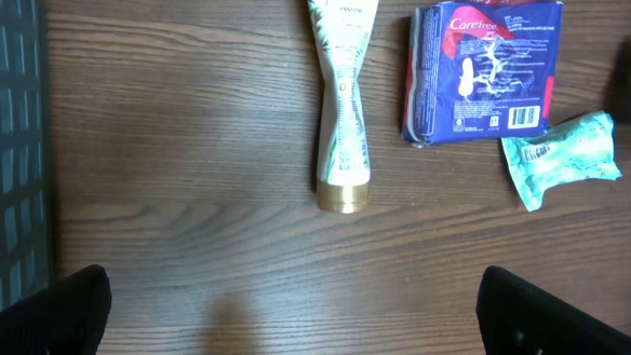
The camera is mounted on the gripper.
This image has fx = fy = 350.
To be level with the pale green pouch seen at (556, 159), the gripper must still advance 25 cm.
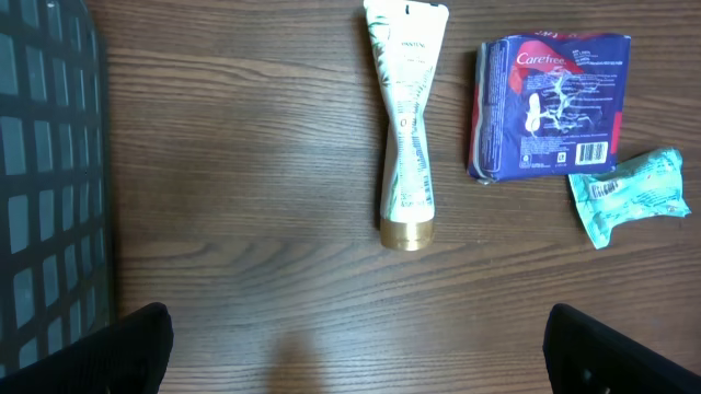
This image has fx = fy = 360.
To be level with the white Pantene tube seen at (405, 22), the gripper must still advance 25 cm.
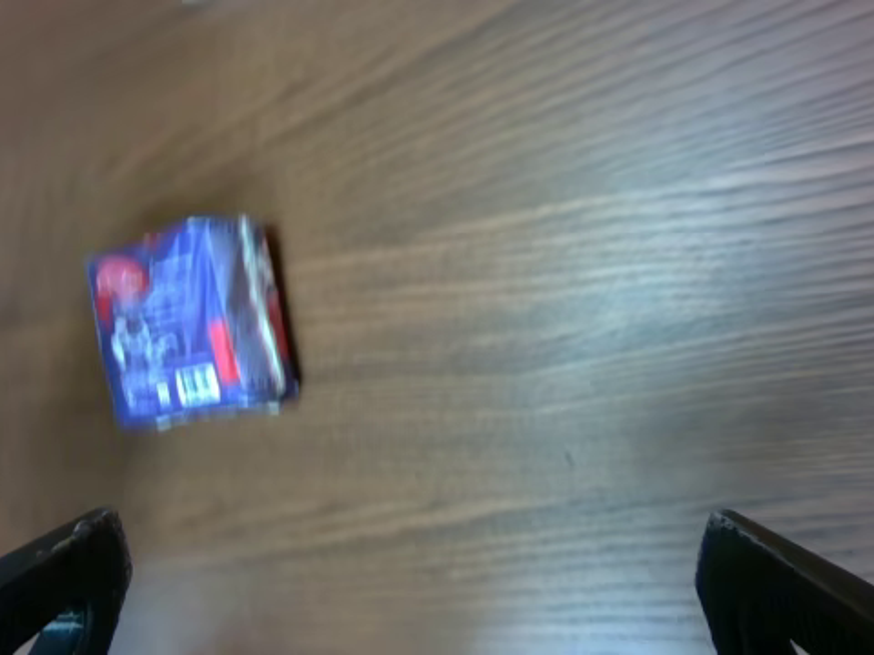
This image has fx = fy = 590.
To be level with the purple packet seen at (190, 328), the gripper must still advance 26 cm.
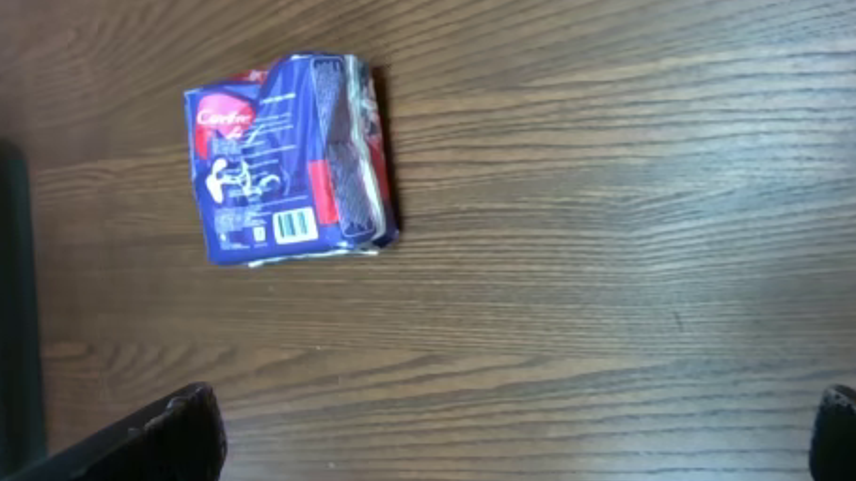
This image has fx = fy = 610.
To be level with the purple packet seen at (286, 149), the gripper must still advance 27 cm.
